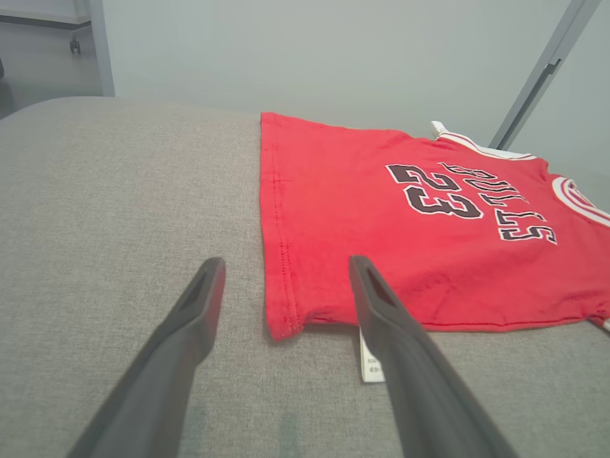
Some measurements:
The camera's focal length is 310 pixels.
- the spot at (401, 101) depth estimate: 736 mm
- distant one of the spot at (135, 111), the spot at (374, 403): the spot at (135, 111)
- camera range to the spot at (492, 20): 639 mm
